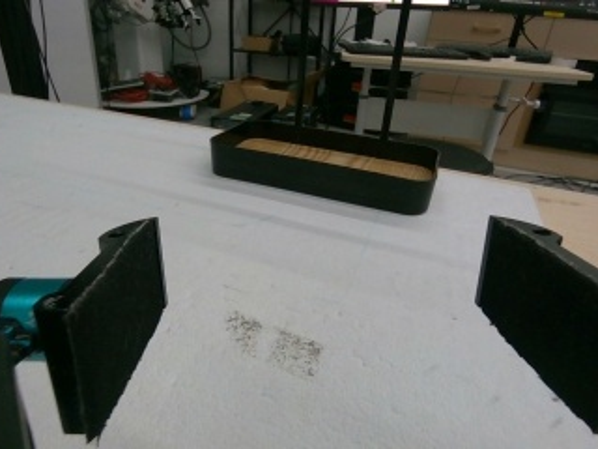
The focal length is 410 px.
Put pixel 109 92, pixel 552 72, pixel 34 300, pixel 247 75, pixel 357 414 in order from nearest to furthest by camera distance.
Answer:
pixel 34 300
pixel 357 414
pixel 552 72
pixel 109 92
pixel 247 75

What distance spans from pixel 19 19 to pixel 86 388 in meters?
1.65

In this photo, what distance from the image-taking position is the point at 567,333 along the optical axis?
0.246ft

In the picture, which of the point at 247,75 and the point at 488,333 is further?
the point at 247,75

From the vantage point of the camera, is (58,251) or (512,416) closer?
(512,416)

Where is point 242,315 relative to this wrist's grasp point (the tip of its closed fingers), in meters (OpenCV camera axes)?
(-0.032, 0.040, 0.095)

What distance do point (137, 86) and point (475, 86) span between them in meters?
2.04

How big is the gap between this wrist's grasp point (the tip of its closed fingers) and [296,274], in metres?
0.13

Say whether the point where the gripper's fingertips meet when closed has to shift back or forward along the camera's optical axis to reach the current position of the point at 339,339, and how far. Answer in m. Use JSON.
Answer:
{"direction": "forward", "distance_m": 0.086}

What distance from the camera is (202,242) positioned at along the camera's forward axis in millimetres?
267

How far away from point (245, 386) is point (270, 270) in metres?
0.09

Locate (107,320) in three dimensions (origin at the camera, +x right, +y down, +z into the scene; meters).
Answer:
(-0.034, 0.017, 0.071)

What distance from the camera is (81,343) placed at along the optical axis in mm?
63

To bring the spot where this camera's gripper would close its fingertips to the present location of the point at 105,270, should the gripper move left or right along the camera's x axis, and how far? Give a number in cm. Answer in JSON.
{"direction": "left", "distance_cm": 3.8}

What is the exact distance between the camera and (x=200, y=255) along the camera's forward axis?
252 millimetres

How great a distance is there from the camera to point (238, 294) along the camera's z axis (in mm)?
222

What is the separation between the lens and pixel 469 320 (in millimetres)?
218

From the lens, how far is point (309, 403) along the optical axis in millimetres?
165

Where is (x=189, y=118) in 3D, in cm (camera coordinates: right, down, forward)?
(-78.1, -75.3, 285.7)

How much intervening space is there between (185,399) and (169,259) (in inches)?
4.12

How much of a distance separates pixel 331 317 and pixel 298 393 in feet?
0.17

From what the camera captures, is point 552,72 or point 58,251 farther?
point 552,72

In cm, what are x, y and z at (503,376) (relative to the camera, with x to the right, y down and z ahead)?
(9.1, 6.8, 18.6)

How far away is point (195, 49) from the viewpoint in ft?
10.29

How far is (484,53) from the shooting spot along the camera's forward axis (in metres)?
1.50

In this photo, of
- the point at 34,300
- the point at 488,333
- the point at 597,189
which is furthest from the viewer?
the point at 597,189

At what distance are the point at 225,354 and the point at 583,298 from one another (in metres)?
0.15
